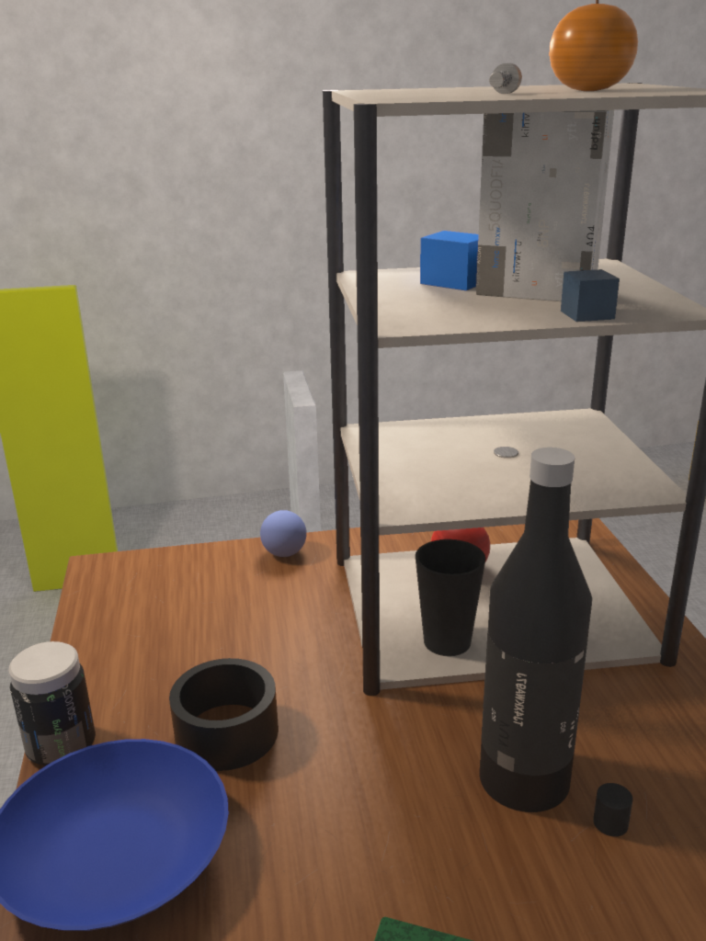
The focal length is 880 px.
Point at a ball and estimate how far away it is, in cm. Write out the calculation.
Pixel: (283, 533)
Opposite edges: (267, 517), (299, 549)
Size in pixels = √((299 - 267)² + (549 - 517)²) = 45 px
Real size ≈ 5.4 cm
Distance = focal length · real size / size in pixels = 880 · 5.4 / 45 = 105.6 cm
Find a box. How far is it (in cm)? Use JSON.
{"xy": [540, 199], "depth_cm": 75.6}
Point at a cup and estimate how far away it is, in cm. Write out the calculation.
Pixel: (449, 594)
Opposite edges: (449, 539), (449, 655)
Size in pixels = 655 - 539 = 116 px
Real size ≈ 11.6 cm
Distance = focal length · real size / size in pixels = 880 · 11.6 / 116 = 88.0 cm
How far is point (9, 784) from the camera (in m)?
1.992
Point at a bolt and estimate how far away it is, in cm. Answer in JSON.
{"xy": [506, 78], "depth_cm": 69.1}
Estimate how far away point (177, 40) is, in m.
2.610
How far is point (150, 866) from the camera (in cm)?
66.6
